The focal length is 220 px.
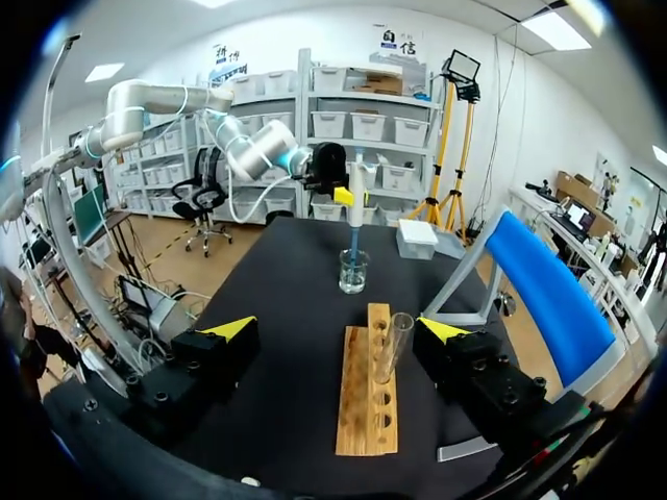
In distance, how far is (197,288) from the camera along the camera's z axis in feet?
4.782

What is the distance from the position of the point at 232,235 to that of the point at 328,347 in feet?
6.875

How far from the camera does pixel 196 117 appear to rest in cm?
168.2

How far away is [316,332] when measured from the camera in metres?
0.393

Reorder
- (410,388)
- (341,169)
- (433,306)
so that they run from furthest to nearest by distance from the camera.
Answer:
(341,169) → (433,306) → (410,388)

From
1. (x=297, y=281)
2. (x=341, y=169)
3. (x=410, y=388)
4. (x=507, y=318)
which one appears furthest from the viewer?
(x=507, y=318)

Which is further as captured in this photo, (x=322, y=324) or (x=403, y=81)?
(x=403, y=81)

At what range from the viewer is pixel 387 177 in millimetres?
1807

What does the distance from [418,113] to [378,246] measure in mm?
1891

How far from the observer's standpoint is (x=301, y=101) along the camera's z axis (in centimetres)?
154.6

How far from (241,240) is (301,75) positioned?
1665 mm

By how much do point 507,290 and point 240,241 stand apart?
2.648 metres

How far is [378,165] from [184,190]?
2121 mm

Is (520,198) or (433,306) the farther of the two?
(520,198)

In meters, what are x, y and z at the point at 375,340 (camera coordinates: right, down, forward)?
(0.054, 0.138, 0.291)

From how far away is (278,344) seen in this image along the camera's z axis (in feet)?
1.193

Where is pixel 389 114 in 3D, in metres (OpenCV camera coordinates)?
(0.512, -1.294, 1.882)

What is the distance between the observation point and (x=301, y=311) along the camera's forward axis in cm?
43.6

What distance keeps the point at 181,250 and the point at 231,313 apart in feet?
6.606

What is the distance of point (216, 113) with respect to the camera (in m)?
0.591

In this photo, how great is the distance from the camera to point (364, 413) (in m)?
0.248

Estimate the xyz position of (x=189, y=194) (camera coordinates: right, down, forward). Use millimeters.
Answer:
(-1681, -558, 2029)

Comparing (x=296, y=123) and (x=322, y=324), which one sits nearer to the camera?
(x=322, y=324)
